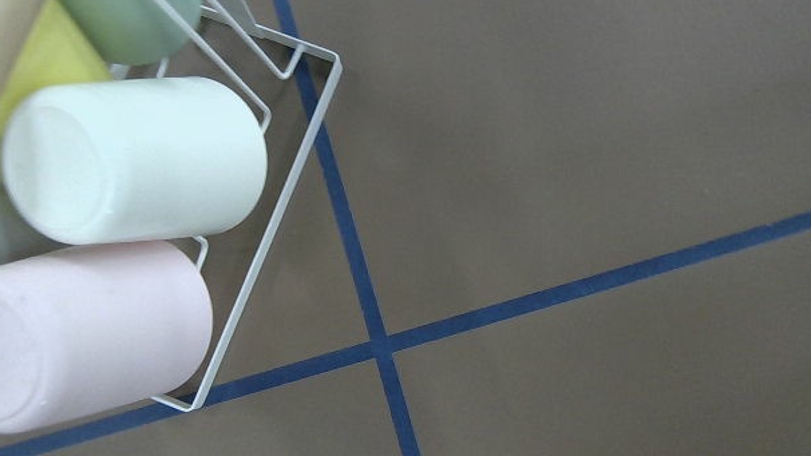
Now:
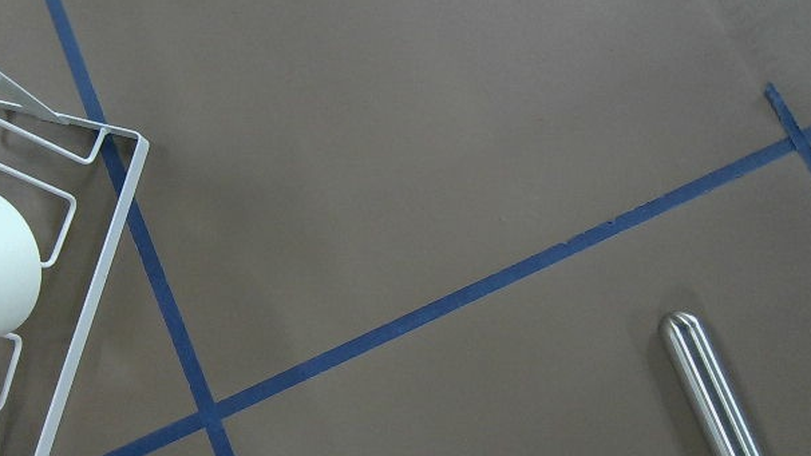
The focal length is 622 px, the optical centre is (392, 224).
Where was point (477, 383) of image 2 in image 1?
[659, 356]
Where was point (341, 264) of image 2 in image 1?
[529, 215]
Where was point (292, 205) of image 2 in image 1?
[484, 148]
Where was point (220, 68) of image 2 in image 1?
out of view
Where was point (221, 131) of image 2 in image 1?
[418, 63]
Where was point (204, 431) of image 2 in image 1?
[374, 361]
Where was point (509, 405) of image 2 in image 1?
[690, 384]
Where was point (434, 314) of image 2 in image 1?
[621, 280]
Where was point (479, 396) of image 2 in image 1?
[660, 370]
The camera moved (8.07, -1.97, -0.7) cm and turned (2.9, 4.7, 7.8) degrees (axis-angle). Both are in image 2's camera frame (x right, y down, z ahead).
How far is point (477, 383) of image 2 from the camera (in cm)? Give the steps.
Match in image 1: (659, 356)
Lens distortion: small
Corrected for the turn = (659, 356) rotated by (-2.9, -4.7, -7.8) degrees = (620, 351)
Shift in x = 620 − 477 = 143 px
Pixels from centre = 620 − 392 = 228 px
Depth = (focal length × move right − pixels from centre × move ahead) / shift = (622 × 8.07 − 228 × (-0.7)) / 143 = (5019.54 − (-159.6)) / 143 = 5179.14 / 143 = 36.2 cm
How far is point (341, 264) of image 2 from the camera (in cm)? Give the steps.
Match in image 1: (529, 215)
Lens distortion: small
Corrected for the turn = (529, 215) rotated by (-2.9, -4.7, -7.8) degrees = (476, 232)
Shift in x = 476 − 341 = 135 px
Pixels from centre = 476 − 392 = 84 px
Depth = (focal length × move right − pixels from centre × move ahead) / shift = (622 × 8.07 − 84 × (-0.7)) / 135 = (5019.54 − (-58.8)) / 135 = 5078.34 / 135 = 37.6 cm
